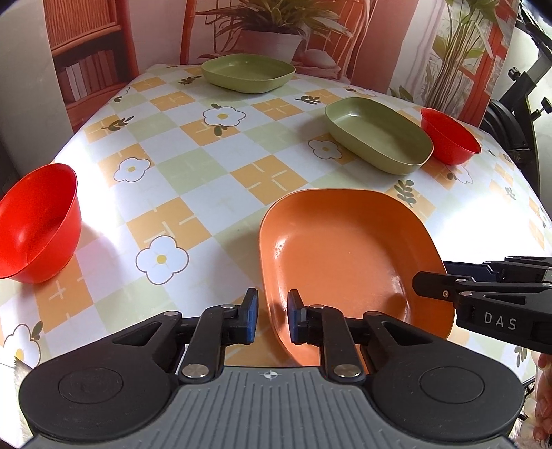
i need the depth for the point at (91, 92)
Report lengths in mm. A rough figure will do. 474
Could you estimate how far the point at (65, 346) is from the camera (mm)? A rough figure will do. 131
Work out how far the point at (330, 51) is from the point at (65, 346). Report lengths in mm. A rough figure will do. 732
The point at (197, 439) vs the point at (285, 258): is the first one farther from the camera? no
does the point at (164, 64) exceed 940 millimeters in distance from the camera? no
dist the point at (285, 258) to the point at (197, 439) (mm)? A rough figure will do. 153
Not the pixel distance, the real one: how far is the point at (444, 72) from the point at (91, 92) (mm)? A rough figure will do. 1005
